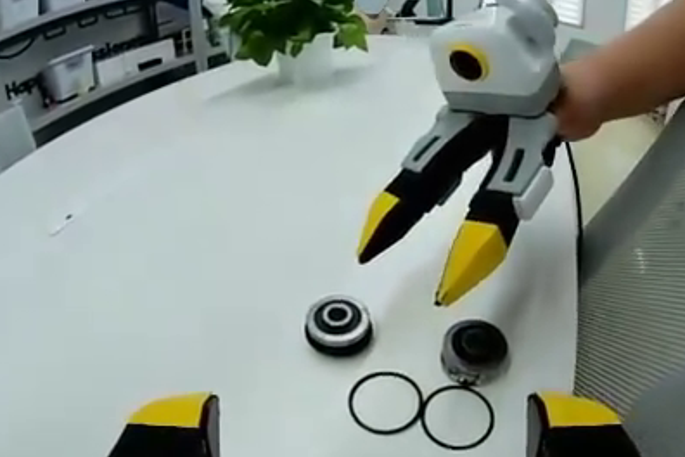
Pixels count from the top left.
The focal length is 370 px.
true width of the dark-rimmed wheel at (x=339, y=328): 44 mm.
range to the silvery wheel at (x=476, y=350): 214 mm.
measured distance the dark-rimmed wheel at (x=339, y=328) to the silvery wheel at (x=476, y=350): 87 mm.
